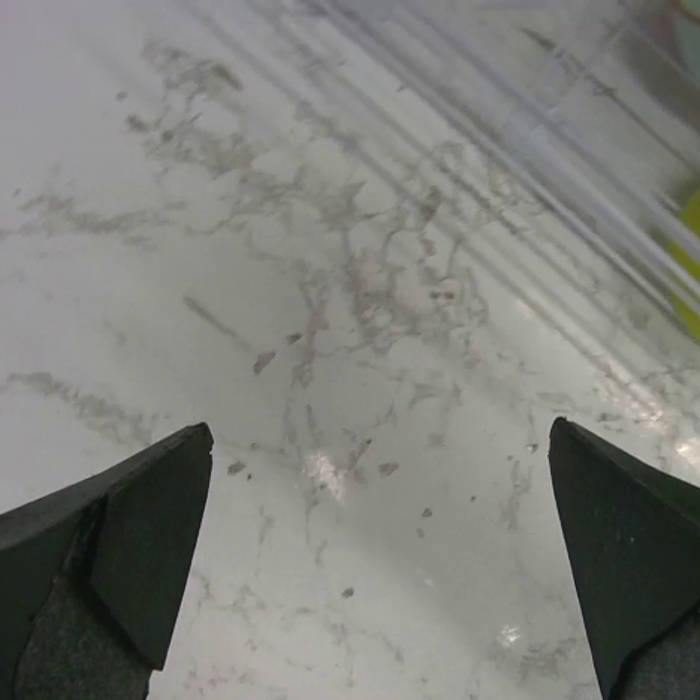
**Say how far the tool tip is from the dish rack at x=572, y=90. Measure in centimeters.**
27.8cm.

